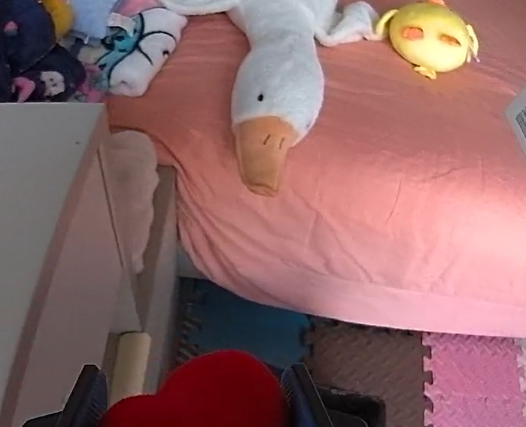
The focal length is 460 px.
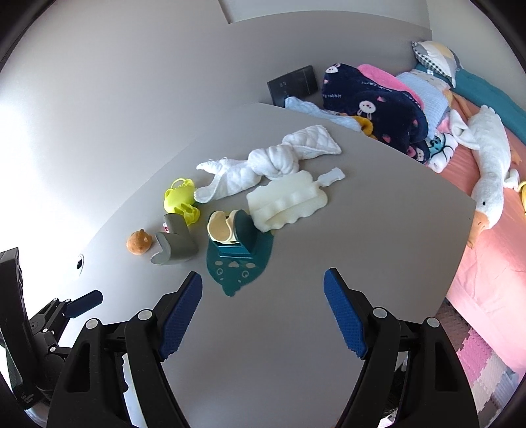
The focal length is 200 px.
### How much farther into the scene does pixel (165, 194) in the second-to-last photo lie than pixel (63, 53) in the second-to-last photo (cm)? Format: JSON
{"result_cm": 14}

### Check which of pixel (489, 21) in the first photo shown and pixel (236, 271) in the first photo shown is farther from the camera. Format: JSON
{"result": "pixel (489, 21) in the first photo shown"}

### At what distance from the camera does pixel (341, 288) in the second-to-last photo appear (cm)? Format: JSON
{"result_cm": 90}

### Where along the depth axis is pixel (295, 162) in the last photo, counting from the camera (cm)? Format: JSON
{"result_cm": 24}

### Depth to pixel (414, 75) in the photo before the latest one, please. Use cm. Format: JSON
{"result_cm": 91}

